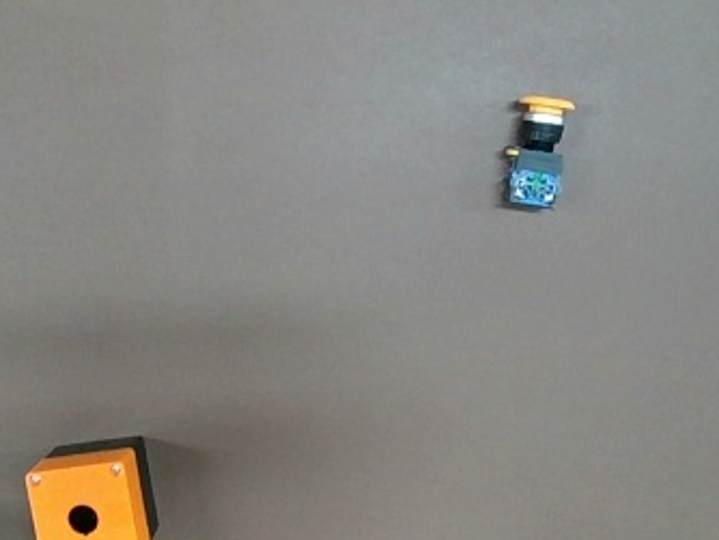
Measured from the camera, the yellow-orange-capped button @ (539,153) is 59 centimeters away.
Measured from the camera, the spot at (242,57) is 61 centimeters away.
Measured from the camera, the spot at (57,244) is 62 centimeters away.
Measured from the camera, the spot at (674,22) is 62 centimeters away.
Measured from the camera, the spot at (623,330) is 64 centimeters away.
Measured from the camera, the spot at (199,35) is 61 centimeters away.
